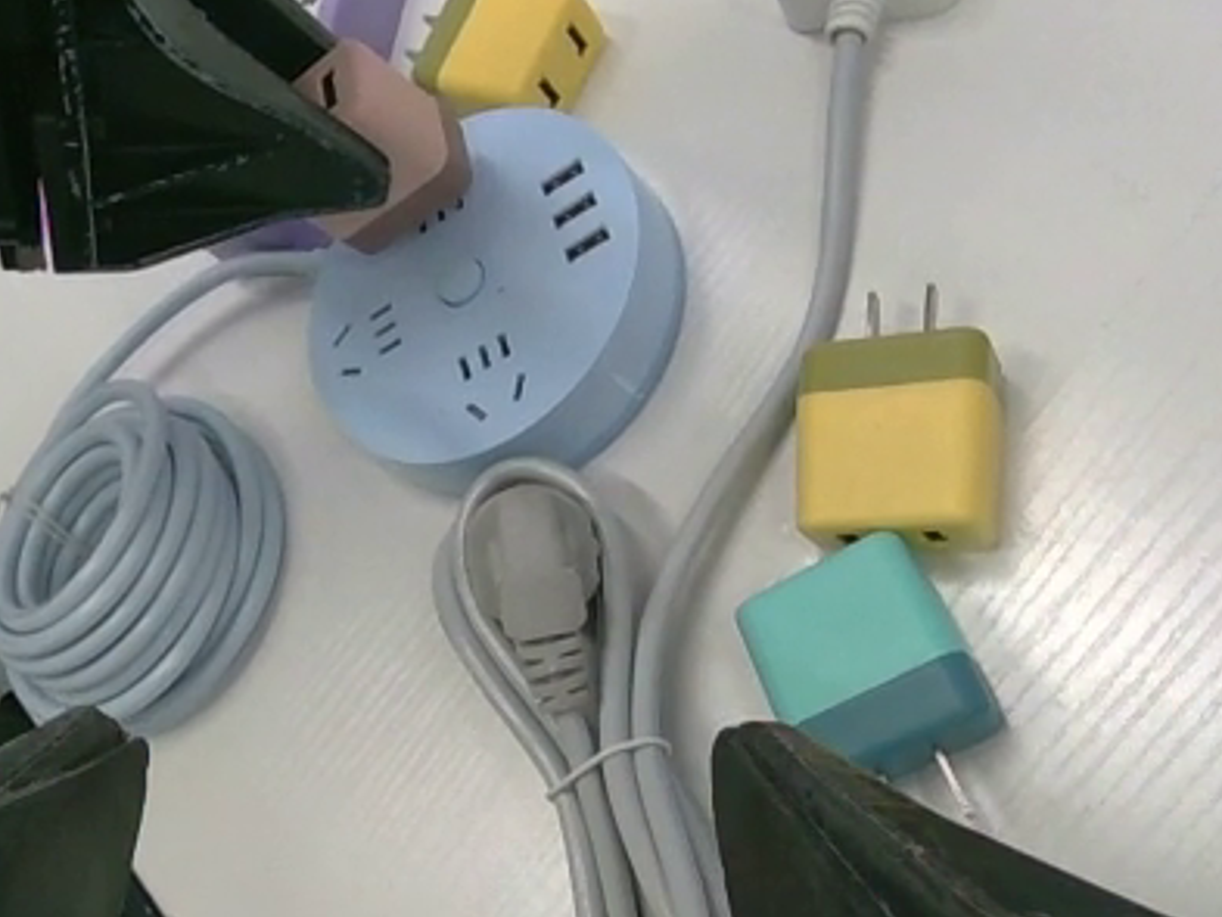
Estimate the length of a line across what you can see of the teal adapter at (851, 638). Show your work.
Actual size ≈ 4.8 cm
Endpoints: (815, 565), (918, 770)
Apparent size = √((918 - 815)² + (770 - 565)²) = 229 px
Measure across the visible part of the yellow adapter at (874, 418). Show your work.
Actual size ≈ 4.2 cm
Endpoints: (800, 418), (1002, 418)
Apparent size = 1002 - 800 = 202 px
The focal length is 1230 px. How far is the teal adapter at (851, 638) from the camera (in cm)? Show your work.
Distance from the camera = focal length · actual size / apparent size = 1230 · 4.8 / 229 = 25.8 cm
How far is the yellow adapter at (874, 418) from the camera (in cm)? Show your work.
Distance from the camera = focal length · actual size / apparent size = 1230 · 4.2 / 202 = 25.6 cm
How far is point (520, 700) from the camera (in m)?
0.299
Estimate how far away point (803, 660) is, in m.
0.261
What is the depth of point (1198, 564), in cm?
24.8
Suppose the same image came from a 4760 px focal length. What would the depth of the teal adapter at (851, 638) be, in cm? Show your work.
Distance from the camera = focal length · actual size / apparent size = 4760 · 4.8 / 229 = 99.8 cm
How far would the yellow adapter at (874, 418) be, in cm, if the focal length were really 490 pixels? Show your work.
Distance from the camera = focal length · actual size / apparent size = 490 · 4.2 / 202 = 10.2 cm
